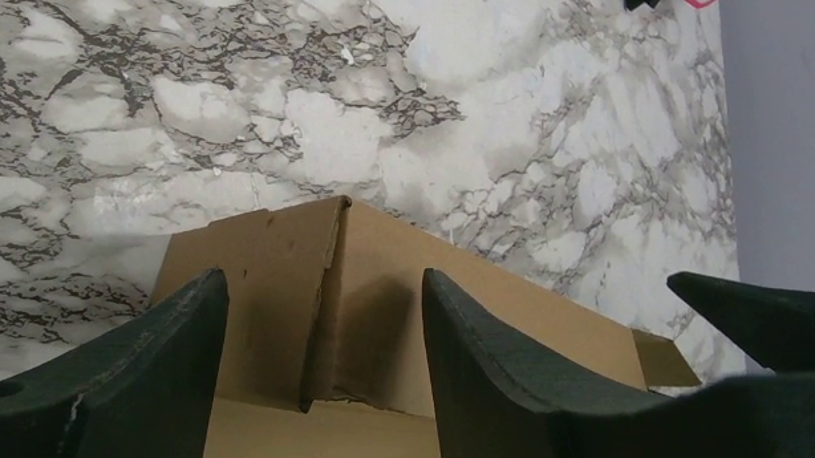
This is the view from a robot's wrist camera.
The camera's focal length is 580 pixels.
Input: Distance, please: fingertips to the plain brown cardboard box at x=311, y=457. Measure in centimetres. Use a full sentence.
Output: The distance from the fingertips to the plain brown cardboard box at x=311, y=457 is 12.7 centimetres.
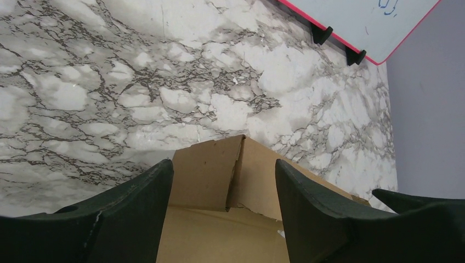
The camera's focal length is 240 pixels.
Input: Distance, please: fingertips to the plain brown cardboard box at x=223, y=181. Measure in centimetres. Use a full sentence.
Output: The distance from the fingertips to the plain brown cardboard box at x=223, y=181 is 1.4 centimetres.
